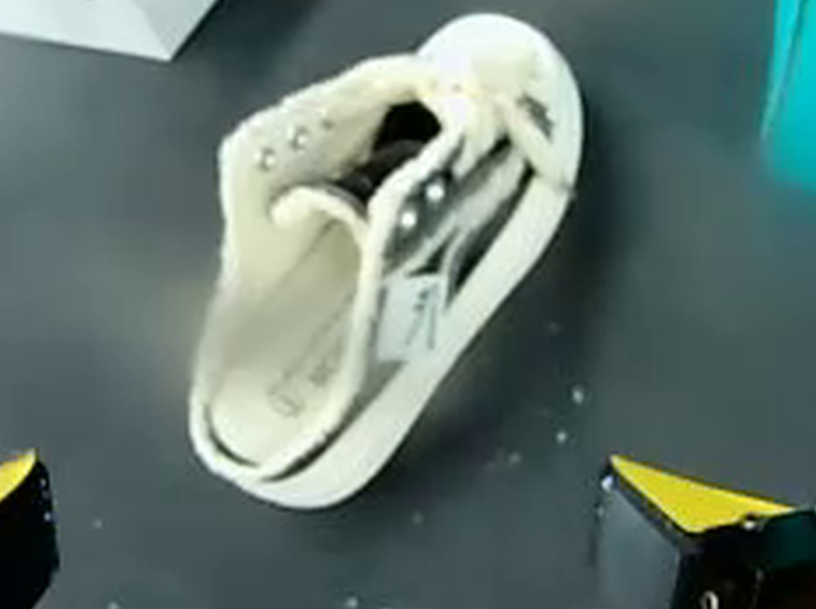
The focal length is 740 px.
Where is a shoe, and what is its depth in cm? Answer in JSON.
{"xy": [390, 197], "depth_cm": 25.7}
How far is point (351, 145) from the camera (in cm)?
32.4
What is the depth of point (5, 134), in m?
0.52
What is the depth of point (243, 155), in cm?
29.7
